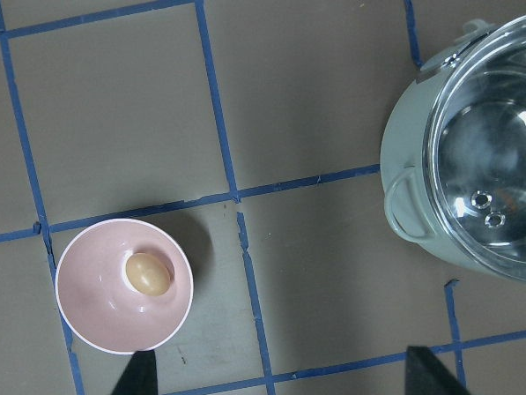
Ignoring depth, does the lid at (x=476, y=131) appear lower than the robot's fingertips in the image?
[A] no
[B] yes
A
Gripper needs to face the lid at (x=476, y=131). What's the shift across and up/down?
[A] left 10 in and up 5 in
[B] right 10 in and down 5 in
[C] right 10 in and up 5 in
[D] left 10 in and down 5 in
C
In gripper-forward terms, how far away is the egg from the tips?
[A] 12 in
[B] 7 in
A
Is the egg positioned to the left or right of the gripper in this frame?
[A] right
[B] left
B
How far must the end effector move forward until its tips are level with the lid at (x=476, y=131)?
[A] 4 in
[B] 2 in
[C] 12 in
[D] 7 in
C
